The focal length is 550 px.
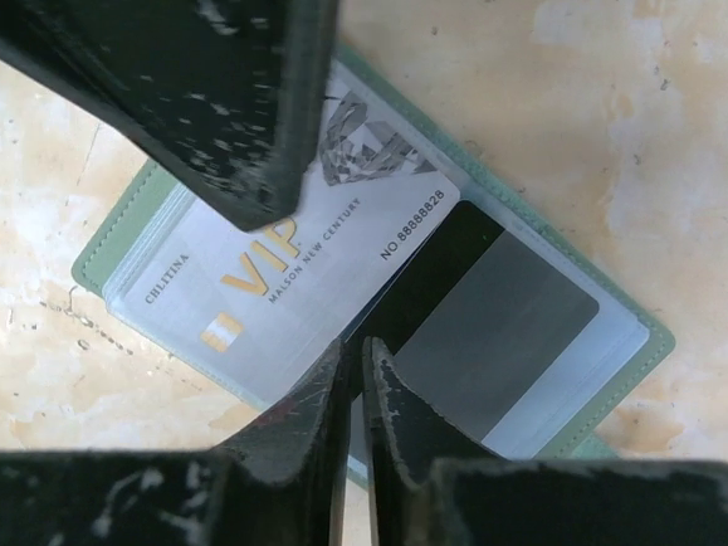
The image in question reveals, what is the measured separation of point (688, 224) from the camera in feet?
0.543

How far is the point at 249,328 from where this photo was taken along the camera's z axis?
0.159 metres

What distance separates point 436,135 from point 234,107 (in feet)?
0.309

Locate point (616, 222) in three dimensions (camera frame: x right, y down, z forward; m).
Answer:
(0.078, -0.016, 0.165)

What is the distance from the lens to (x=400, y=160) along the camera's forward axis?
0.149 meters

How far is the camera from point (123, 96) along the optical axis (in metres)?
0.076

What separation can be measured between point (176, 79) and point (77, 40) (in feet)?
0.043

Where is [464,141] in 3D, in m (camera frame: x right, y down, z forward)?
(0.030, -0.039, 0.161)

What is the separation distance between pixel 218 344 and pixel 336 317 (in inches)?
1.39

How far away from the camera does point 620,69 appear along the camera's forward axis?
0.156 m

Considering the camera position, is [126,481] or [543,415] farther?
[543,415]

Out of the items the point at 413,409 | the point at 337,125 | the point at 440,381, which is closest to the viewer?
the point at 413,409

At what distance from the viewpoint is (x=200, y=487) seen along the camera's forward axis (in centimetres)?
3.2

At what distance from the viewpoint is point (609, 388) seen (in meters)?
0.177

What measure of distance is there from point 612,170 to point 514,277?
4.5cm

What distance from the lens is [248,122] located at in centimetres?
7.6

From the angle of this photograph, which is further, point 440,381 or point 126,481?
point 440,381

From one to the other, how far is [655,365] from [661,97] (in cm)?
8.4

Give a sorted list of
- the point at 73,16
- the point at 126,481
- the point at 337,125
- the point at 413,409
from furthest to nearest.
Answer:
the point at 337,125
the point at 413,409
the point at 73,16
the point at 126,481

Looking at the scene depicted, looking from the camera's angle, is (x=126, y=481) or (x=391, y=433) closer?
(x=126, y=481)

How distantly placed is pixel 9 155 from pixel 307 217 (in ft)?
0.306

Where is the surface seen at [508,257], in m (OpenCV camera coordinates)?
(0.042, -0.005, 0.158)

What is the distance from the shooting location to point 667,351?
0.174 meters
